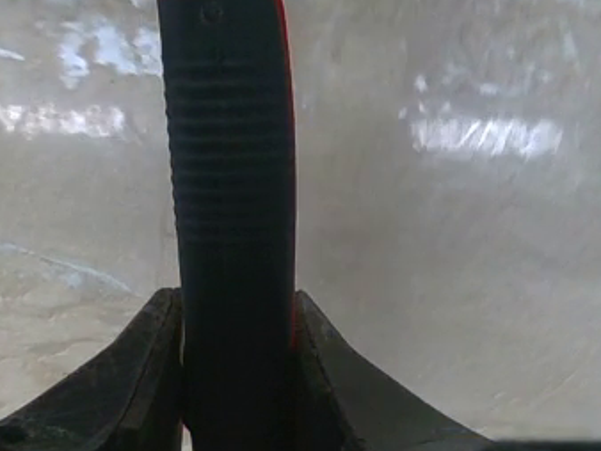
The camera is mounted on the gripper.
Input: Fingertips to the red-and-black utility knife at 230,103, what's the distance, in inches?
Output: around 2 inches
